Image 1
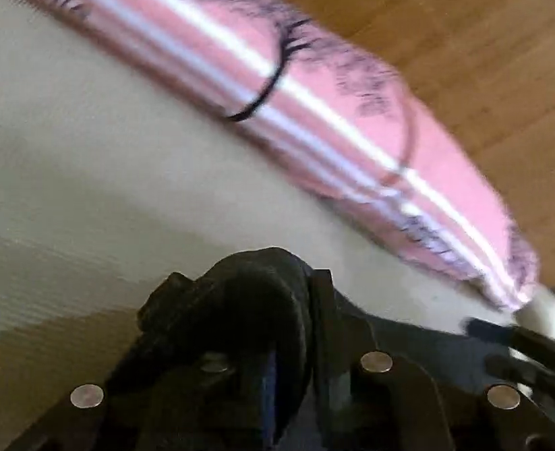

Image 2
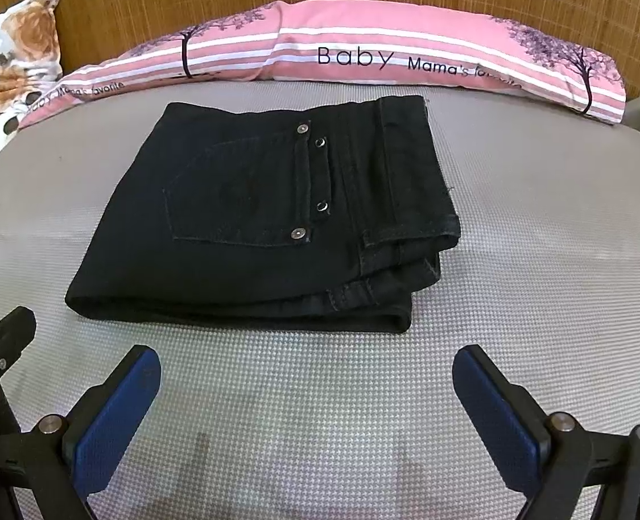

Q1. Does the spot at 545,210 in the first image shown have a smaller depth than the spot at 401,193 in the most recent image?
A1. no

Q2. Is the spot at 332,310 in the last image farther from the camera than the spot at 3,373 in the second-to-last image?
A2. yes

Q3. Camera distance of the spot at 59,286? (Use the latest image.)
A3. about 247 millimetres

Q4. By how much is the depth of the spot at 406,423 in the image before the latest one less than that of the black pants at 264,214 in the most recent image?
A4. 179 millimetres

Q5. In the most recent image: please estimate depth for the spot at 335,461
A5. about 171 millimetres

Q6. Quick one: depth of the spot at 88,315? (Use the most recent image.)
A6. about 222 millimetres

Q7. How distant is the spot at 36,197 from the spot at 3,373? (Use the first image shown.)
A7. about 82 millimetres

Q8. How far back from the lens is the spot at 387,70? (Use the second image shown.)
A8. about 393 millimetres

